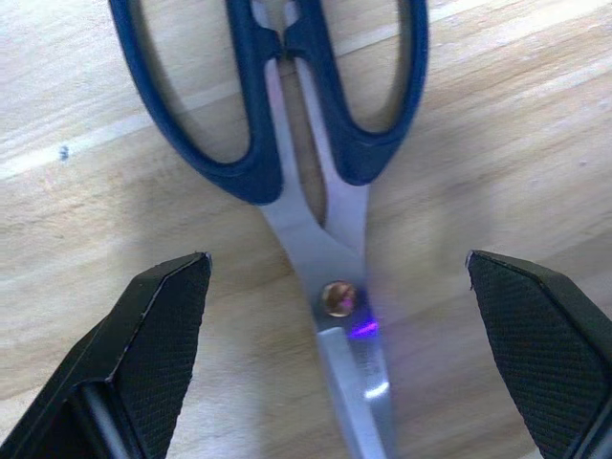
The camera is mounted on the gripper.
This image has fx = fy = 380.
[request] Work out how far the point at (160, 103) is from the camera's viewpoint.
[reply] 10.0 cm
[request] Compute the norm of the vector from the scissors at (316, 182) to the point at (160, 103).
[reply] 4.7 cm
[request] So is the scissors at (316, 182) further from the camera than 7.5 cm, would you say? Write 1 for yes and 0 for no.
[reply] 1
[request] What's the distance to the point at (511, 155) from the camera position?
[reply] 11.6 cm
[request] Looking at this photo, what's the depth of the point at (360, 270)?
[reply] 10.5 cm
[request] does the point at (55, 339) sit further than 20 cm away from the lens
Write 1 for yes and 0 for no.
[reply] 0
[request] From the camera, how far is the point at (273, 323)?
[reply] 11.2 cm
